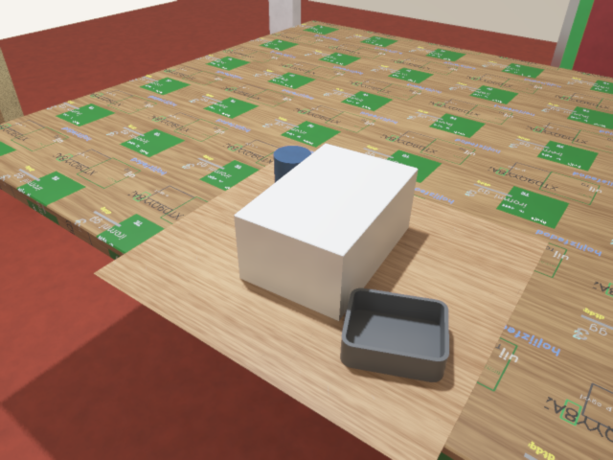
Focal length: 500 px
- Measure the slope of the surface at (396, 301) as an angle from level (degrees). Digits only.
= 89
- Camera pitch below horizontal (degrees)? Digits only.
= 36
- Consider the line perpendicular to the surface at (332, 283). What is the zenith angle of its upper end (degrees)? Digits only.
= 90
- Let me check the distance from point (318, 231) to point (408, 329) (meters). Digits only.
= 0.150
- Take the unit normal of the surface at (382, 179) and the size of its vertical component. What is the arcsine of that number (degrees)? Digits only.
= 90
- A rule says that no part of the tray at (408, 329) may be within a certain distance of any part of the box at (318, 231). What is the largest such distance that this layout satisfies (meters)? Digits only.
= 0.004
